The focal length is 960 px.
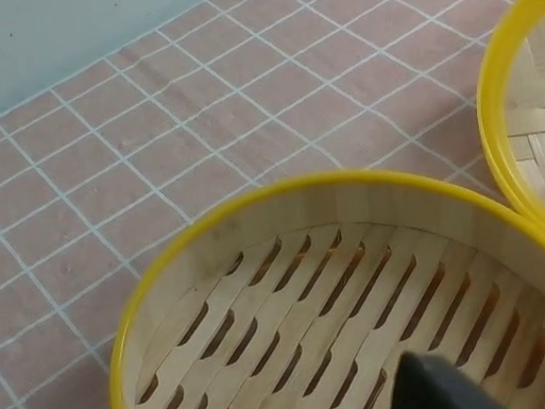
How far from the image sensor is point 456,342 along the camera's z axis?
1.612 feet

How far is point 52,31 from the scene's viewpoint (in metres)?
0.673

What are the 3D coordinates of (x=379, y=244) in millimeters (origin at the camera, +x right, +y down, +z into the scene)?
(57, 22, 532)

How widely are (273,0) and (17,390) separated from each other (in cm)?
38.0

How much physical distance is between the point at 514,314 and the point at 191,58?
323mm

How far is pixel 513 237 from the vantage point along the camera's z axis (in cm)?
49.6

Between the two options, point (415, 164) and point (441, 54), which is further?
point (441, 54)

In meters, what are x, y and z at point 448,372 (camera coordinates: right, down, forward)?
(0.021, 0.020, 0.120)

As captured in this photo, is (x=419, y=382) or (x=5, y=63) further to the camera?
(x=5, y=63)

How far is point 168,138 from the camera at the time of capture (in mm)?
653

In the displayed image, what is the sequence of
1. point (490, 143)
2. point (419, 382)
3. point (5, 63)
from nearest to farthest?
point (419, 382) < point (490, 143) < point (5, 63)

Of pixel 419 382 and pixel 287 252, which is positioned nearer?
pixel 419 382

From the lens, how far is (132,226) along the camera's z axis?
0.598 m

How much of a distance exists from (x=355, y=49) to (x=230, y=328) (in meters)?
0.277

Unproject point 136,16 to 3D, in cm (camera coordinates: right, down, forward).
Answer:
(-10.2, -14.3, 71.8)

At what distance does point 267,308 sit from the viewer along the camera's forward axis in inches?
20.23

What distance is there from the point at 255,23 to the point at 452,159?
205 millimetres

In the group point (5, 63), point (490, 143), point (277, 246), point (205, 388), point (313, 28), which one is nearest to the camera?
point (205, 388)

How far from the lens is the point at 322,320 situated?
19.96 inches

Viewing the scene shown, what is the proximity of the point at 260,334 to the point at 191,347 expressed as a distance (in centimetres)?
3.7

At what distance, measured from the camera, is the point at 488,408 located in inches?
4.24

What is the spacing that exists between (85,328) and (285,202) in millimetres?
137

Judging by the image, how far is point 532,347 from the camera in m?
0.486
